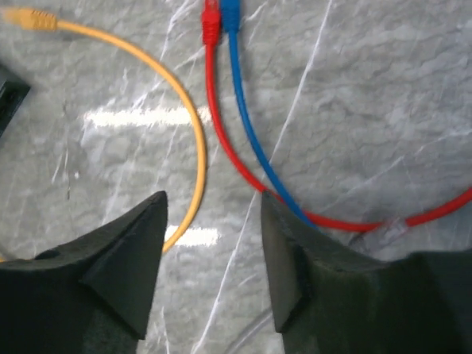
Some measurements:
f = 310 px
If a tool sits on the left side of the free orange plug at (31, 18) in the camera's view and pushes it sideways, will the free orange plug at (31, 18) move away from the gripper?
no
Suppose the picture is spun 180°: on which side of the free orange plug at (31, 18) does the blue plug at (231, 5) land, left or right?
left
